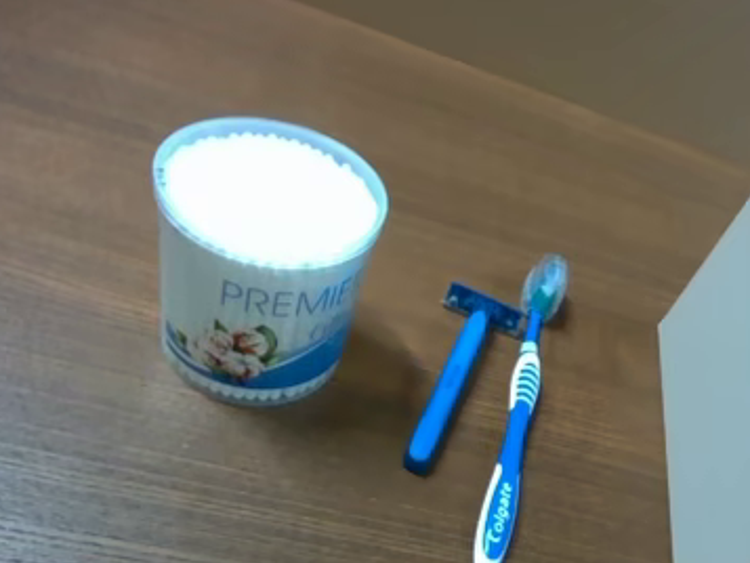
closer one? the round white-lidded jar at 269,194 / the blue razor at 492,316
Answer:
The round white-lidded jar.
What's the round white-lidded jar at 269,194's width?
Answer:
6.9 cm.
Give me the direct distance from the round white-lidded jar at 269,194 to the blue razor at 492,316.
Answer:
14.0 cm.
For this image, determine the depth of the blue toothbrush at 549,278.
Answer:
36.2 cm.
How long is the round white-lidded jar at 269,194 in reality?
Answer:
10.9 cm.
